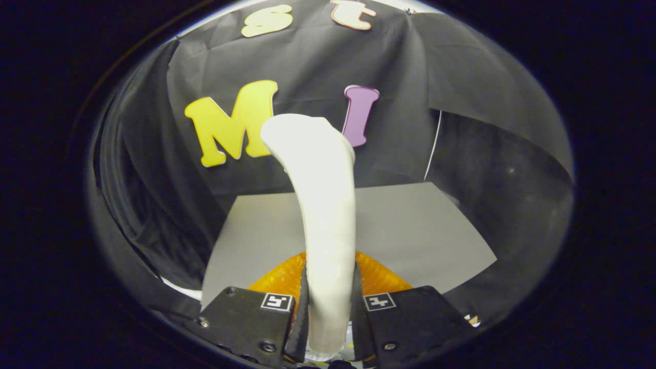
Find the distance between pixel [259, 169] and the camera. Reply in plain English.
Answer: In camera coordinates, pixel [259, 169] has a depth of 0.586 meters.
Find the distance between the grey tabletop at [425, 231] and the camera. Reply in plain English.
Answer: In camera coordinates, the grey tabletop at [425, 231] has a depth of 0.293 meters.
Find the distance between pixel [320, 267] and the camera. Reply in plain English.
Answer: In camera coordinates, pixel [320, 267] has a depth of 0.104 meters.
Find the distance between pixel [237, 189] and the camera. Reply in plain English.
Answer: In camera coordinates, pixel [237, 189] has a depth of 0.601 meters.
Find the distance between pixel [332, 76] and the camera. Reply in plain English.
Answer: In camera coordinates, pixel [332, 76] has a depth of 0.446 meters.
